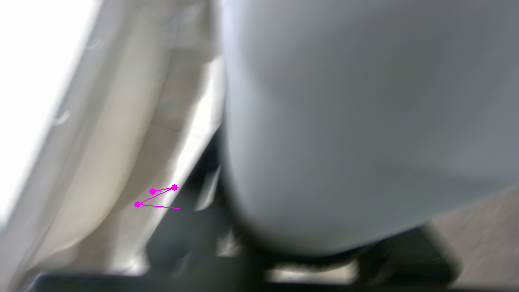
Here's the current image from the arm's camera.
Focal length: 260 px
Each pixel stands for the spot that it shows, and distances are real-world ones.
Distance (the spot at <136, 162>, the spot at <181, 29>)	343 mm.
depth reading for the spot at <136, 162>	577 mm.
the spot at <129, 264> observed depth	551 mm.
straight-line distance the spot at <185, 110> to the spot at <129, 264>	357 mm.
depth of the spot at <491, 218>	675 mm.
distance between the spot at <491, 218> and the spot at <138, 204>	882 mm.
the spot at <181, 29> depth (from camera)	645 mm.
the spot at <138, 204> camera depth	568 mm.
